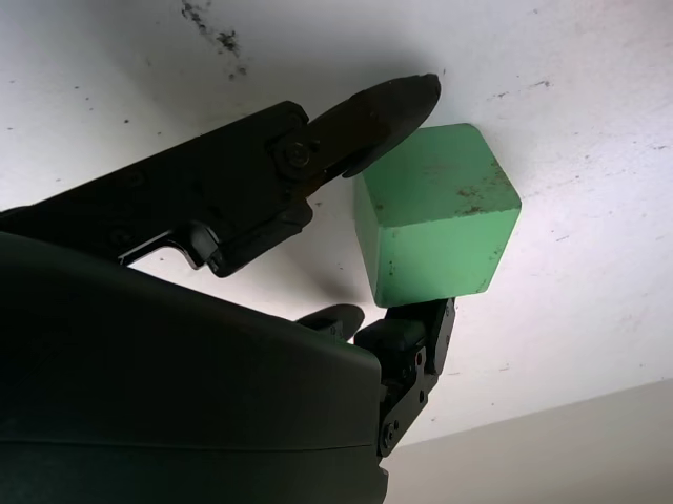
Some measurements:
What's the distance to the green block @ (x=437, y=214) from the camera position in millimetres? Digits only.
134
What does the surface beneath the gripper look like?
It is a white, flat surface with dark specks and scuff marks.
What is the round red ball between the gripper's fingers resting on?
It's a green block, not a red ball.
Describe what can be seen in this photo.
A black robotic gripper reaches in from the left, with its fingers on either side of a green block. The block has some dark smudges and rests on a white surface marked with specks and scuffs.
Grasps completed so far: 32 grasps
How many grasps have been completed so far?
So far, 32 grasps have been completed.
